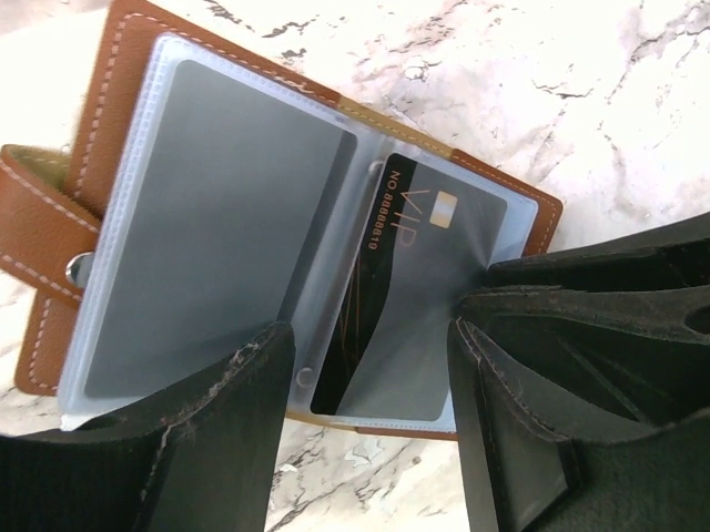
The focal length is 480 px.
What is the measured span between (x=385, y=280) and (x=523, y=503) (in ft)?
0.301

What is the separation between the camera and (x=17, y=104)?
119mm

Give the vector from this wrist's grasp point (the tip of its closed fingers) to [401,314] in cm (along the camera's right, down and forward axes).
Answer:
(1.0, -0.5, 1.0)

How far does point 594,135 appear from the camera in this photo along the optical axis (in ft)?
0.604

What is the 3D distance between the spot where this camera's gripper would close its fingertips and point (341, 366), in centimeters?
1.6

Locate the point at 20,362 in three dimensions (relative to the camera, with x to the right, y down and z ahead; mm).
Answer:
(-88, 26, 133)

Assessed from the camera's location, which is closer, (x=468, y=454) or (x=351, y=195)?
(x=468, y=454)

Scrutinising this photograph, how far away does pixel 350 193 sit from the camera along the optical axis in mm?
144

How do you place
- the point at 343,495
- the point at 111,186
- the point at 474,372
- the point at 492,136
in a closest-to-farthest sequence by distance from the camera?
1. the point at 474,372
2. the point at 111,186
3. the point at 492,136
4. the point at 343,495

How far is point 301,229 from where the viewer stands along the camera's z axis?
0.464ft

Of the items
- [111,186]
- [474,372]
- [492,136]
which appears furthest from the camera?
[492,136]

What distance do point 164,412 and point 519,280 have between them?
0.120m

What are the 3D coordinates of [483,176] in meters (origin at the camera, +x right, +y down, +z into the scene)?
(0.045, -0.031, 0.165)

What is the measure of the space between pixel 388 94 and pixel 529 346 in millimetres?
90

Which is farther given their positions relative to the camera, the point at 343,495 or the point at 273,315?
the point at 343,495

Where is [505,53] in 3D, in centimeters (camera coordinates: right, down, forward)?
(5.2, -7.3, 16.1)

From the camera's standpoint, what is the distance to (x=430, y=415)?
176mm

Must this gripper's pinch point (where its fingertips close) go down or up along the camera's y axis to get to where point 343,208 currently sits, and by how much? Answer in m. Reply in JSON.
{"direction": "up", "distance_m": 0.038}

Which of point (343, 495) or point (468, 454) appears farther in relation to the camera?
point (343, 495)

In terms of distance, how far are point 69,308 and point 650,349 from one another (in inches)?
5.94

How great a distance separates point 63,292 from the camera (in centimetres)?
12.5

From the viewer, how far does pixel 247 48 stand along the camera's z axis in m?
0.133

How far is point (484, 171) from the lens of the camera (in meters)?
0.165

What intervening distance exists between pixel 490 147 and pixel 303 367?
9.9cm

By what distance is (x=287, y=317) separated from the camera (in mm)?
148

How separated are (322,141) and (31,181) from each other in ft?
0.229

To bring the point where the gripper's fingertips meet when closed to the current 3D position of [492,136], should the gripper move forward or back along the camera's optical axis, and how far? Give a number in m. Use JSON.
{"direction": "forward", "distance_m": 0.018}
